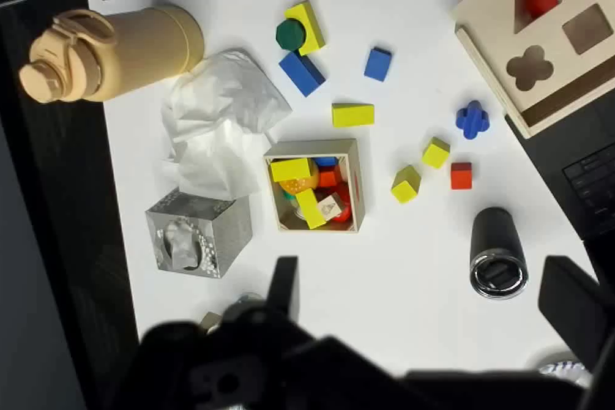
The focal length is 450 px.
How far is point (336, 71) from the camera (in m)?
0.64
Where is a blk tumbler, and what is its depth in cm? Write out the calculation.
Pixel: (497, 235)
Endpoints: (470, 253), (523, 253)
Apparent span = 523 - 470 = 53 px
True span ≈ 6.4 cm
Depth = focal length · true span / apparent span = 450 · 6.4 / 53 = 54.3 cm
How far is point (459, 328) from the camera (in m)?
0.81
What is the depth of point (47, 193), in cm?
190.7
